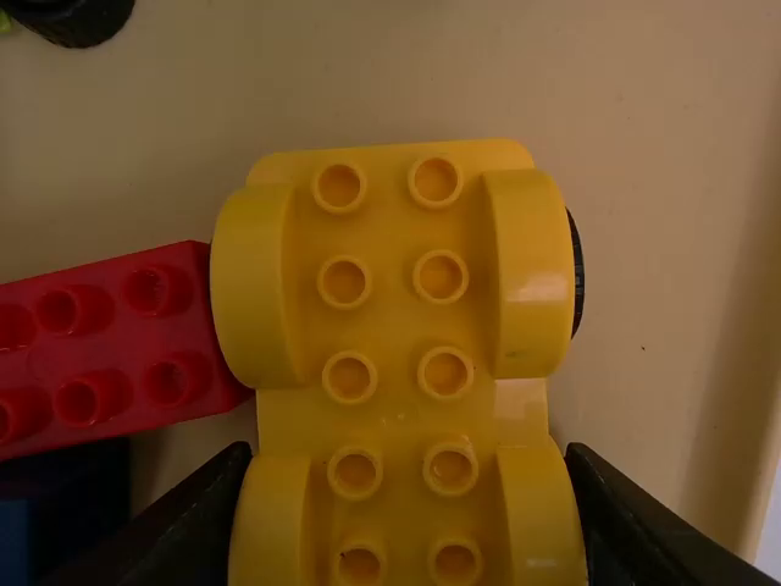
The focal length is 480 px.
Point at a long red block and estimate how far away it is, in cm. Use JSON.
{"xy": [111, 343], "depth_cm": 8.4}
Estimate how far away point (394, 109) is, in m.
0.100
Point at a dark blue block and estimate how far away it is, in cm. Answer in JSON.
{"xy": [67, 514], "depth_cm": 8.2}
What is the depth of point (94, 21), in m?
0.099
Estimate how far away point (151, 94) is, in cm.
10.4
